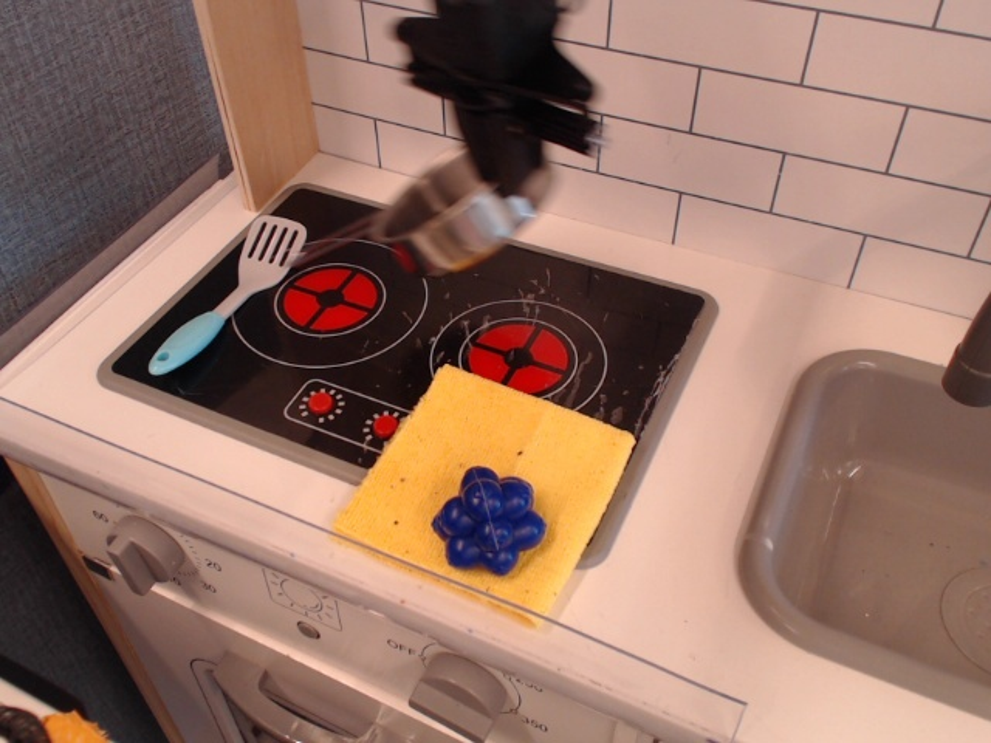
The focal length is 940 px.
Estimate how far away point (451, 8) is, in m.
0.359
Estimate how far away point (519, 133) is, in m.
0.392
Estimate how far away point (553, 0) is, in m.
0.378
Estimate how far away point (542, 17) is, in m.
0.378
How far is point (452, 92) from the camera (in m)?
0.400
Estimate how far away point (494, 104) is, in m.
0.399
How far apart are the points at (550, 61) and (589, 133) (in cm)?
3.3
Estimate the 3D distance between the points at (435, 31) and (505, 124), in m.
0.055
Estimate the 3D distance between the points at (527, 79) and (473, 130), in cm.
4.4
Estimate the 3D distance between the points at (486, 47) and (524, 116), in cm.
3.6
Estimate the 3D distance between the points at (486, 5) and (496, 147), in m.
0.069
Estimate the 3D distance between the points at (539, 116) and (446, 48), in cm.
4.6
